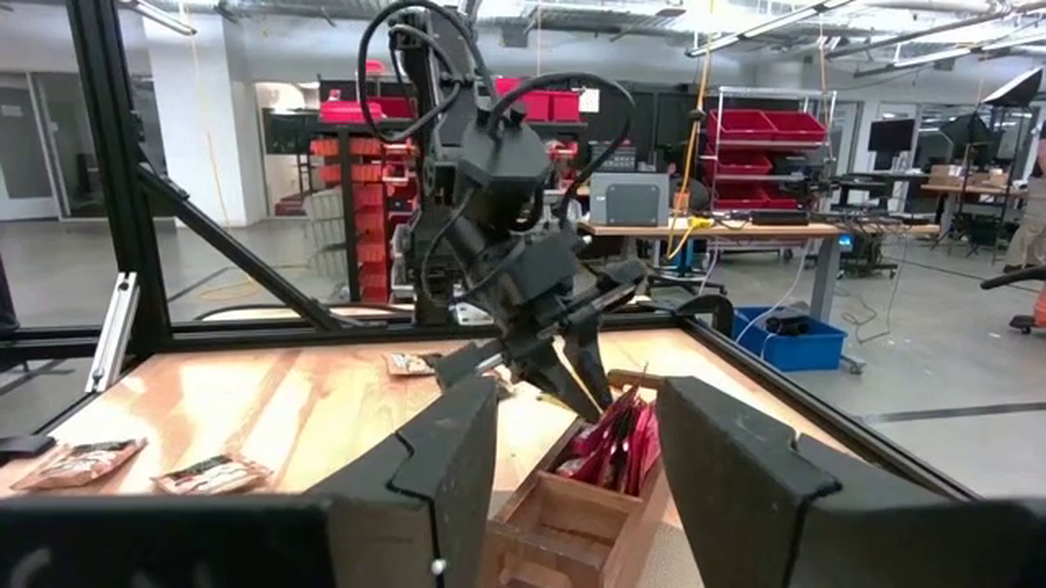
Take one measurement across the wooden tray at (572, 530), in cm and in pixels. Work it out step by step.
Actual span: about 9.8 cm
Edges: (512, 496), (650, 547)
Span in pixels = sqrt((650 - 512)^2 + (547 - 496)^2) = 147 px
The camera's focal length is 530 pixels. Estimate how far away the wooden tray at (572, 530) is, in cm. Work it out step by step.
Depth = focal length * actual span / span in pixels = 530 * 9.8 / 147 = 35.3 cm
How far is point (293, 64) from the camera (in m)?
4.259
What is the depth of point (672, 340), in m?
0.769
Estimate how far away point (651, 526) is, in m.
0.356
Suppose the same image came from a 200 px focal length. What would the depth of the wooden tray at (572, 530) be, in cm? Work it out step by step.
Depth = focal length * actual span / span in pixels = 200 * 9.8 / 147 = 13.3 cm
